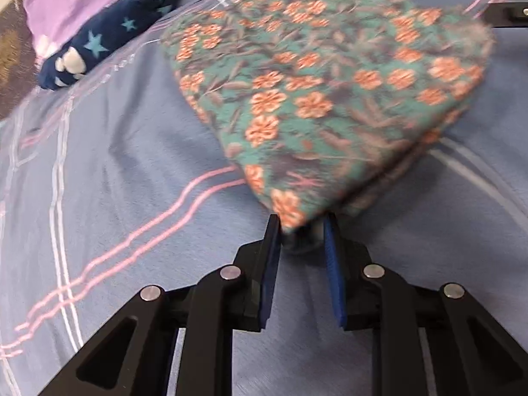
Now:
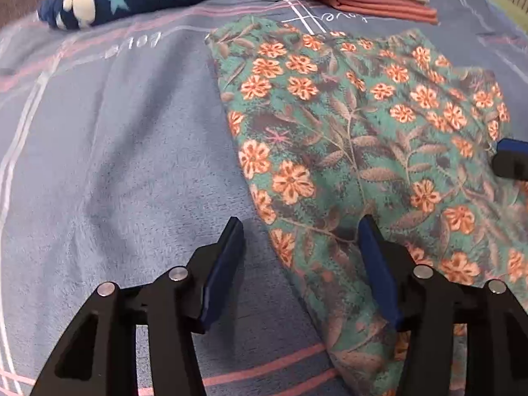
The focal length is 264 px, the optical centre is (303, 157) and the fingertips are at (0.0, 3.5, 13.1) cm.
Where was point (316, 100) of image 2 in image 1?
[221, 44]
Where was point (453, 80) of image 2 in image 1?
out of view
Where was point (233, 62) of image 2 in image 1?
[174, 48]
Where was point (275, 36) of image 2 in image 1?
[193, 21]
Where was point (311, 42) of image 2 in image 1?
[217, 14]
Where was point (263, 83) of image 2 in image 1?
[188, 50]
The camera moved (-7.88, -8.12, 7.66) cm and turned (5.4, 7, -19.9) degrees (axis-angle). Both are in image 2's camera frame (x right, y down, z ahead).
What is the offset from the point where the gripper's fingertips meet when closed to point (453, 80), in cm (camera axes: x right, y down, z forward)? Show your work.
In image 1: out of view, so can't triangulate
Depth by eye ≈ 19.7 cm
Right of the camera ≈ 13.1 cm
Down from the camera ≈ -6.7 cm
Offset = (right, down, depth) - fingertips = (13.1, -6.7, 19.7) - (0.0, 3.5, 13.1) = (13.1, -10.2, 6.6) cm
Would the fingertips close on that exact spot? no
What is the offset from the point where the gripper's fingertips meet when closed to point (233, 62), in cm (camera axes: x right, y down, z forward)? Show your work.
In image 1: (174, 48)
Lens distortion: too large to triangulate
Depth by eye ≈ 16.9 cm
Right of the camera ≈ -4.8 cm
Down from the camera ≈ -6.5 cm
Offset = (right, down, depth) - fingertips = (-4.8, -6.5, 16.9) - (0.0, 3.5, 13.1) = (-4.8, -10.0, 3.8) cm
Would the fingertips close on that exact spot? no
